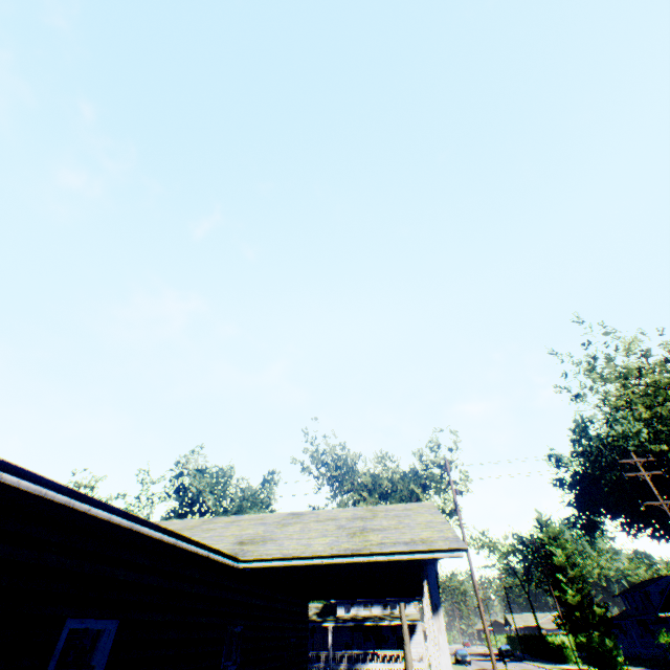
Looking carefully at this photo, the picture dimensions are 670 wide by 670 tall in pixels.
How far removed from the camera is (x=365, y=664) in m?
35.2

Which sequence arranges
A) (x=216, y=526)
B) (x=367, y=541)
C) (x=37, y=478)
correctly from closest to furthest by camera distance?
(x=37, y=478)
(x=367, y=541)
(x=216, y=526)

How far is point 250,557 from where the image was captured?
21.8 ft

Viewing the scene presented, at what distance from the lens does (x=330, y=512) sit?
452 inches

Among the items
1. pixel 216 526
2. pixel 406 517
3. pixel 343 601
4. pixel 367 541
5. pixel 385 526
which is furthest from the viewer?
pixel 343 601

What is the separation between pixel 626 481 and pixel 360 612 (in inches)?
1913

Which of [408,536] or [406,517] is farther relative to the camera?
[406,517]

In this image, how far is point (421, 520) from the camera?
870cm

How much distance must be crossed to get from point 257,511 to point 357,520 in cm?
6918

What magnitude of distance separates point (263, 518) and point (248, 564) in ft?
17.1

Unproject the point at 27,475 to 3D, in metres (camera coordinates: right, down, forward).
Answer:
(-2.77, 1.27, 3.02)

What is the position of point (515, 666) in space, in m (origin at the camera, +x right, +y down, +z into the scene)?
(23.11, 42.41, 42.88)

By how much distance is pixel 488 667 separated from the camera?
139 ft

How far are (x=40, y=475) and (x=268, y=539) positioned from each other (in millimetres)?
6303

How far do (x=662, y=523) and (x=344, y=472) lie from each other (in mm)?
50904

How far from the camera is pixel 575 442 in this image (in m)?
68.8

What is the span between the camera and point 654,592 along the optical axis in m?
54.9

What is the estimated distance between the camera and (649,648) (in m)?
51.1

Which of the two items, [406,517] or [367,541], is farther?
[406,517]

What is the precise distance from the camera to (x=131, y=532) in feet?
14.1

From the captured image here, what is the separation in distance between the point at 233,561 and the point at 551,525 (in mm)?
66834

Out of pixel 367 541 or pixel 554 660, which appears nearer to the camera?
pixel 367 541

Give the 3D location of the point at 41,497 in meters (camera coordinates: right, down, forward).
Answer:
(-2.82, 1.56, 3.21)
